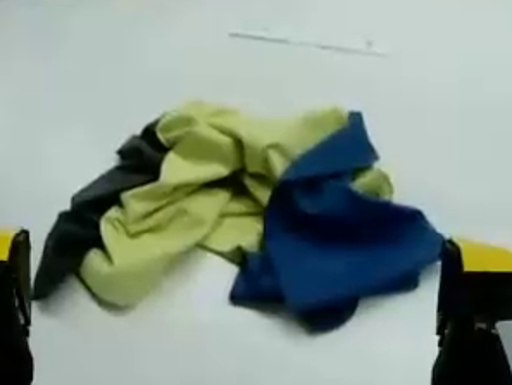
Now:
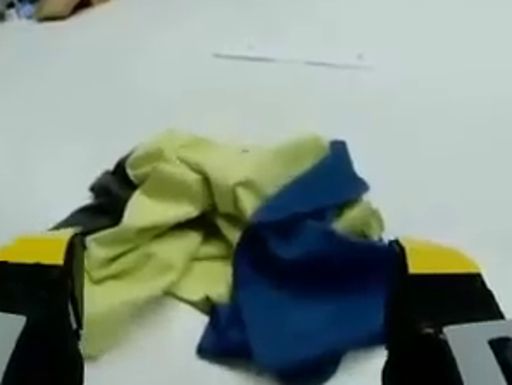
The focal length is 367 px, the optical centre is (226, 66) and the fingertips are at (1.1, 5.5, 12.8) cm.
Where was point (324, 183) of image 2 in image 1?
[343, 149]
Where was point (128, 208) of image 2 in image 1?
[164, 166]
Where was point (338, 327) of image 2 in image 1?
[356, 274]
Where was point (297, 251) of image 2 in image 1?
[321, 206]
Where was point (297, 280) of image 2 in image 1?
[321, 232]
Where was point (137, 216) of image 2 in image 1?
[172, 174]
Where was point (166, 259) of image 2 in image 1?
[197, 215]
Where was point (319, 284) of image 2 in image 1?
[340, 236]
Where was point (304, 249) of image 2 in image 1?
[327, 205]
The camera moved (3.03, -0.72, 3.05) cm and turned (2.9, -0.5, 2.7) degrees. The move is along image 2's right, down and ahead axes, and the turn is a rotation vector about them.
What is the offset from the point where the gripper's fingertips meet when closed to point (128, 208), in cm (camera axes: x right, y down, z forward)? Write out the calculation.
In image 1: (164, 166)
Lens distortion: too large to triangulate
Estimated depth ≈ 26.6 cm
Right of the camera ≈ -7.7 cm
Down from the camera ≈ 11.1 cm
From the fingertips = (right, down, depth) - fingertips = (-7.7, 11.1, 26.6) - (1.1, 5.5, 12.8) = (-8.8, 5.6, 13.8) cm
If I closed now, would that point be between the fingertips? no
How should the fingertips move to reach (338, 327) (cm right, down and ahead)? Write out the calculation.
In image 1: (356, 274)
Lens distortion: too large to triangulate
Estimated depth ≈ 16.2 cm
Right of the camera ≈ 6.3 cm
Down from the camera ≈ 14.7 cm
From the fingertips = (right, down, depth) - fingertips = (6.3, 14.7, 16.2) - (1.1, 5.5, 12.8) = (5.2, 9.2, 3.4) cm
If I closed now, would that point be between the fingertips? no
